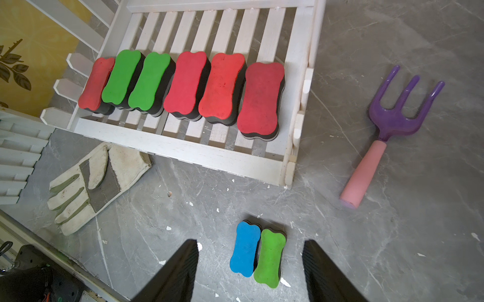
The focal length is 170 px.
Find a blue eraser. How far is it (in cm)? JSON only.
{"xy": [242, 260], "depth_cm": 26.0}
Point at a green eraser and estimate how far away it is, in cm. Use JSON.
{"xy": [273, 240], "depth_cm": 25.5}
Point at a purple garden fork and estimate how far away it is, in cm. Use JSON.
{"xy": [392, 124], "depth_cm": 26.1}
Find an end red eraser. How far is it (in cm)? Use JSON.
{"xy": [258, 124], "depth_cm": 15.9}
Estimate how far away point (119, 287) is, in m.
0.32
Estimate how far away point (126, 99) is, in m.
0.21
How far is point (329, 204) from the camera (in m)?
0.27
